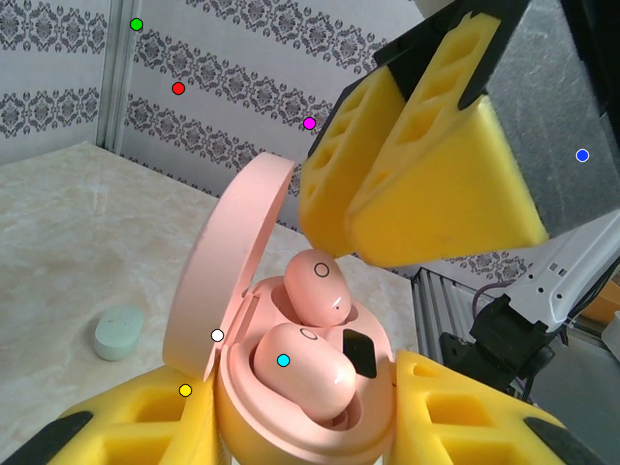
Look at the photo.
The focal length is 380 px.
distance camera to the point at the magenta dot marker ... 74 cm
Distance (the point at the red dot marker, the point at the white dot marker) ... 79 cm
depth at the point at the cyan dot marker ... 7 cm
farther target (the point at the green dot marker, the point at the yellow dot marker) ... The point at the green dot marker
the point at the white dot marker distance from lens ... 7 cm
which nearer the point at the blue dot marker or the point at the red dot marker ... The point at the blue dot marker
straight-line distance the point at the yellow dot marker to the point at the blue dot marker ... 10 cm
